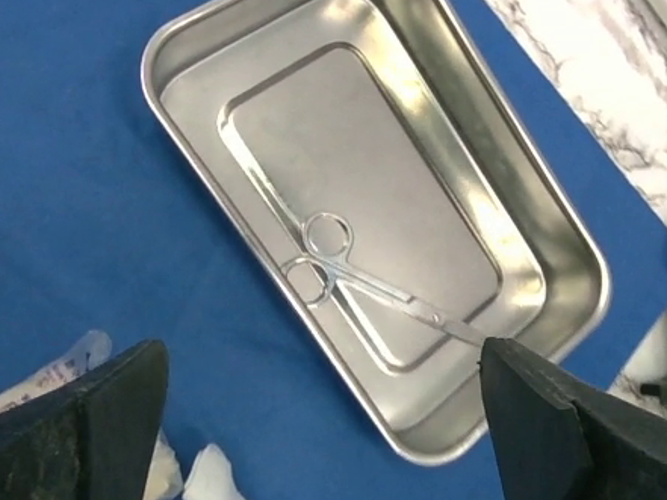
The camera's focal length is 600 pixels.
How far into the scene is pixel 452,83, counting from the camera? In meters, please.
~0.335 m
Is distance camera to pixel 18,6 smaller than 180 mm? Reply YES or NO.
NO
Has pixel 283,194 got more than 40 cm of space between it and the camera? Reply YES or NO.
NO
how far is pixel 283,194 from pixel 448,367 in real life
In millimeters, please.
~134 mm
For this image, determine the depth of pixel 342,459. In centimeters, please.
~30.6 cm
